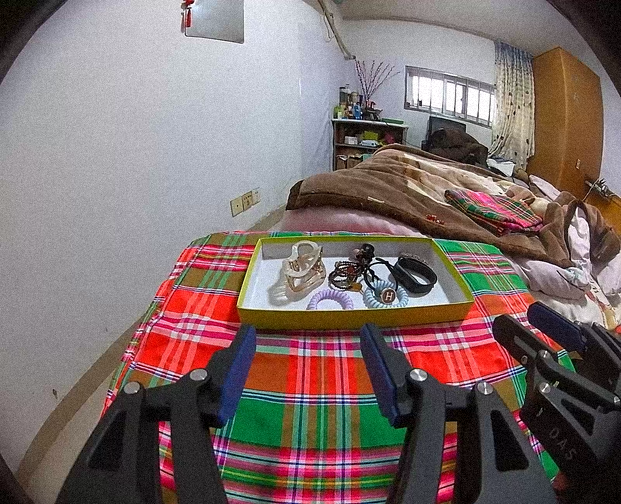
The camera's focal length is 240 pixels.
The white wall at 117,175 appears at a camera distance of 57 cm.
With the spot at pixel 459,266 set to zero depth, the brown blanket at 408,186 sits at 33 cm.
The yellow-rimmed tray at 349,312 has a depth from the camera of 24 cm.
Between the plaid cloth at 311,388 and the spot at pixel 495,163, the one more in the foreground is the plaid cloth at 311,388.
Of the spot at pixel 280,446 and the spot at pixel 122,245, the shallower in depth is the spot at pixel 280,446.
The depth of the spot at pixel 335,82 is 185 cm.
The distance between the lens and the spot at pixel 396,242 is 36 cm.
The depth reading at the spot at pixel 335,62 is 172 cm.
